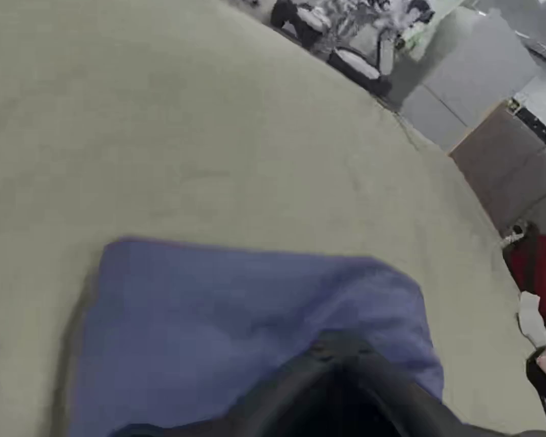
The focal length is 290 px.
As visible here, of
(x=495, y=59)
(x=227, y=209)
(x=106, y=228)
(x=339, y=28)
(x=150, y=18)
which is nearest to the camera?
(x=106, y=228)

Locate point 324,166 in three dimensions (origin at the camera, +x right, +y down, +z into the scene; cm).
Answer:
(7.1, -7.2, 39.6)

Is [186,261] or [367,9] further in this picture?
[367,9]

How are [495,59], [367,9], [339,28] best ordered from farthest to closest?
1. [339,28]
2. [367,9]
3. [495,59]

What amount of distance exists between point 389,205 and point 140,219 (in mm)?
364

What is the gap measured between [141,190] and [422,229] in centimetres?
42.8

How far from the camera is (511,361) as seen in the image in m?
0.331

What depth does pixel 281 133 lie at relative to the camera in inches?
15.37

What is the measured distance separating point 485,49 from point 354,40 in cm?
159.0

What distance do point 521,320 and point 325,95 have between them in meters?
0.685

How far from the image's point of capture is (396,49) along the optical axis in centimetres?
239.0

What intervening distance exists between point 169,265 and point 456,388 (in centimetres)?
31.8

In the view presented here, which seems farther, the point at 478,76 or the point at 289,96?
the point at 478,76

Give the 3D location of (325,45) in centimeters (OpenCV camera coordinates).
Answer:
(55.0, -213.4, 312.8)

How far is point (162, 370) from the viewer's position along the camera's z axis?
0.417ft

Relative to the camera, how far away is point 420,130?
2.866m

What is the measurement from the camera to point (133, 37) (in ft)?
1.146

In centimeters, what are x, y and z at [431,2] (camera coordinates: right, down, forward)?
(136.8, -207.7, 192.4)

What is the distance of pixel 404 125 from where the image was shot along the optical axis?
90.7 centimetres

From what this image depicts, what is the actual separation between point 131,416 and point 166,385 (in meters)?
0.025

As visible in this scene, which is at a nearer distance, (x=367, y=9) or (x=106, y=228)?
(x=106, y=228)

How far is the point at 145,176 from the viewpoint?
0.751 feet

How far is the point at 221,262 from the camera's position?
0.184 m
